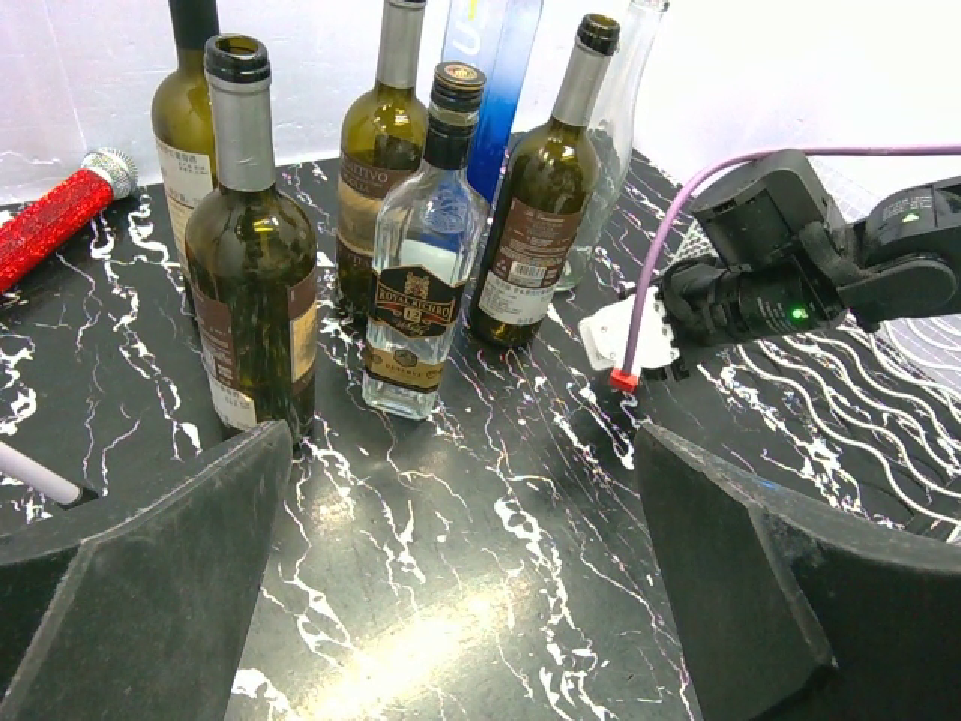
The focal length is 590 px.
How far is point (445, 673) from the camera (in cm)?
37.9
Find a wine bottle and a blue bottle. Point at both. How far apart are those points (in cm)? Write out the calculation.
Wine bottle: pixel (551, 168), depth ≈ 44.6 cm
Blue bottle: pixel (488, 36), depth ≈ 48.5 cm
Gap in the image plane ≈ 13.2 cm
Depth gap = 48.5 - 44.6 = 3.9 cm
Straight-line distance = sqrt(gap in the image plane^2 + depth gap^2) = sqrt(13.2^2 + 3.9^2) = 13.8 cm
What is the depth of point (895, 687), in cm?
6.3
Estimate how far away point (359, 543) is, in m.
0.424
